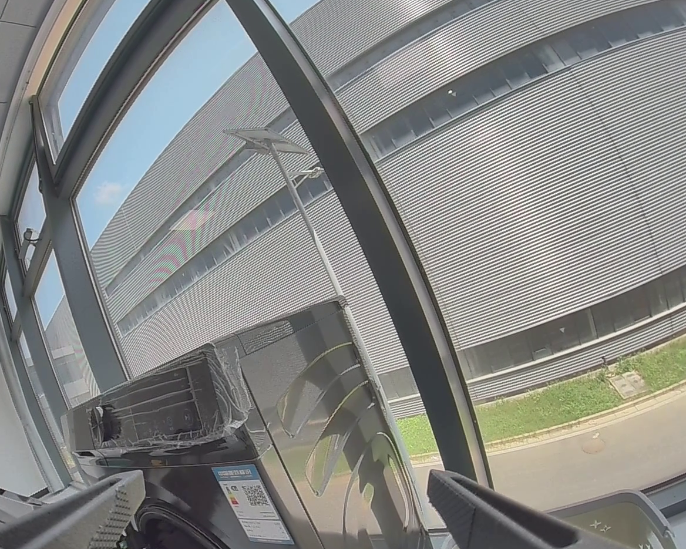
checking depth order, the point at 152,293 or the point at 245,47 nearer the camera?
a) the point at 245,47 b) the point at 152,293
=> a
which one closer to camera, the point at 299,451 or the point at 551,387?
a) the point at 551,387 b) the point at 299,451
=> b
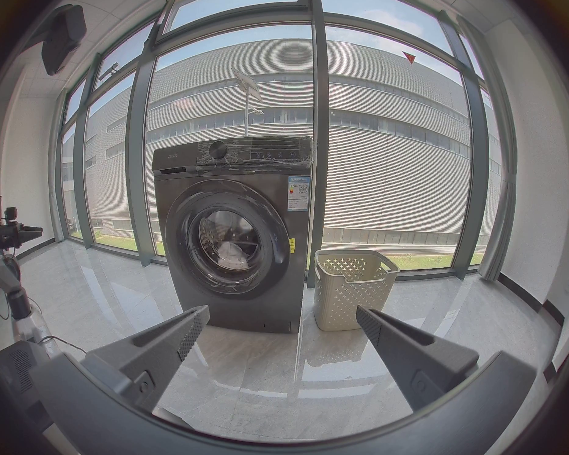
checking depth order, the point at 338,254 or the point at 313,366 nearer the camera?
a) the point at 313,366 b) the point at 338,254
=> a
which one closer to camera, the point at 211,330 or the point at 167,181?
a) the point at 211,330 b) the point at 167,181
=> b
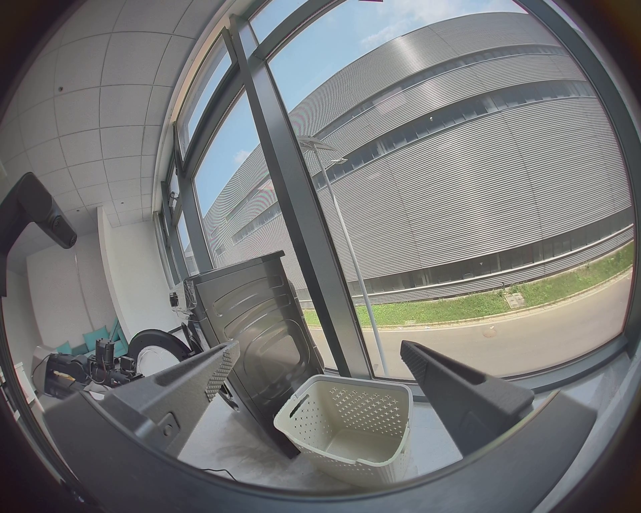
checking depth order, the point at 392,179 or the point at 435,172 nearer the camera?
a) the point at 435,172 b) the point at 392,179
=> a
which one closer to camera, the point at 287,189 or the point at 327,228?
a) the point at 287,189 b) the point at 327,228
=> a
